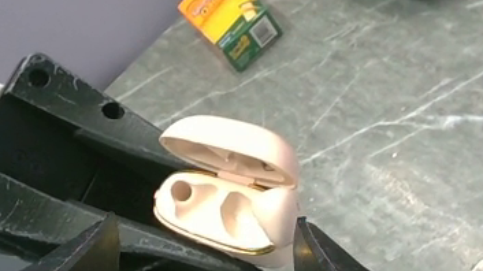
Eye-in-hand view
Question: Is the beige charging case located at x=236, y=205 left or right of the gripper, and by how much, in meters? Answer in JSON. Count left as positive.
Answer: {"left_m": -0.009}

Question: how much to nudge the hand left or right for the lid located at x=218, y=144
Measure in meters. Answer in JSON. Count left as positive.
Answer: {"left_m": -0.003}

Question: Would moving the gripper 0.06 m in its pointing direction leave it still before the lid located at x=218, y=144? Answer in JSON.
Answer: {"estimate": false}

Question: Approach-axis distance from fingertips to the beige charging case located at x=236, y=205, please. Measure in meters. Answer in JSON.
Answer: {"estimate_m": 0.026}

